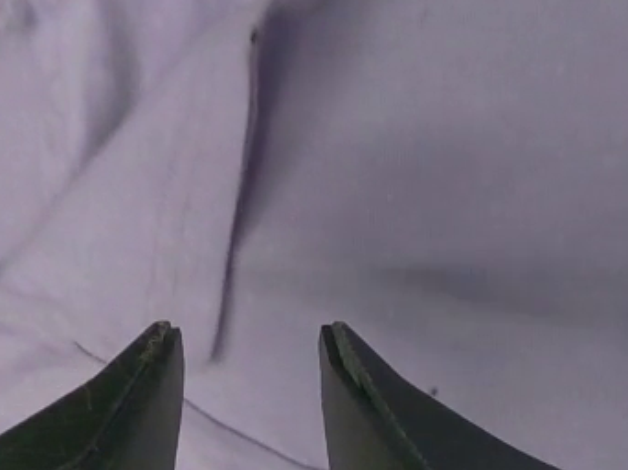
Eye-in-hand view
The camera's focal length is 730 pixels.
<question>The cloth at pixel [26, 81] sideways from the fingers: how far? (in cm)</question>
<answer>7.0 cm to the left</answer>
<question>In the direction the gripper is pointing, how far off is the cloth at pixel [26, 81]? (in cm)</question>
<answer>10.1 cm</answer>
